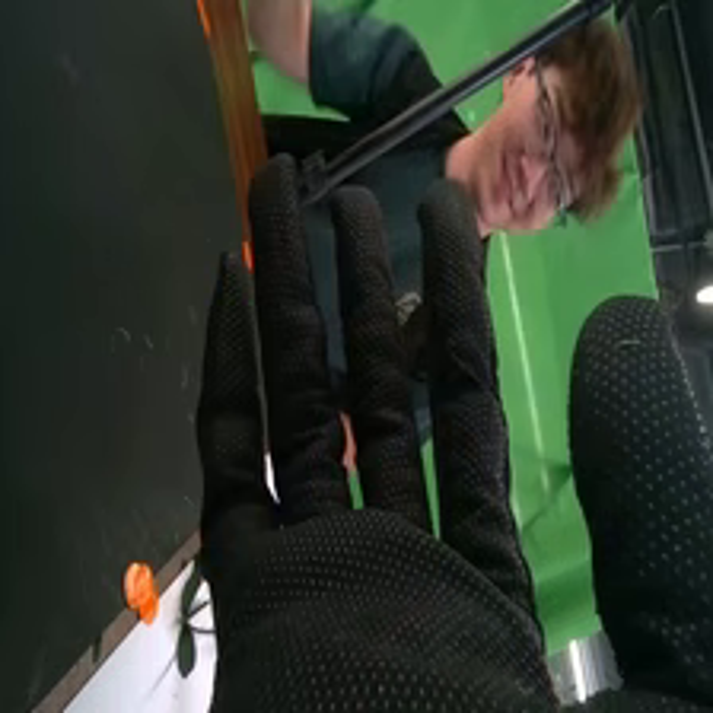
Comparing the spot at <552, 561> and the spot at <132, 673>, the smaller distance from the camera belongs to the spot at <132, 673>.
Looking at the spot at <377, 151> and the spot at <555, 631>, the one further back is the spot at <555, 631>.
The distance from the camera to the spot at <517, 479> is 1.34 meters.
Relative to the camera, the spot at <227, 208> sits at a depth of 0.35 meters.
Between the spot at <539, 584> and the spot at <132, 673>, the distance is 1.43 meters.
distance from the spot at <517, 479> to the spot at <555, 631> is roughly 0.33 meters
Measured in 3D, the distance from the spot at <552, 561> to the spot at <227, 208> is 1.36 meters.
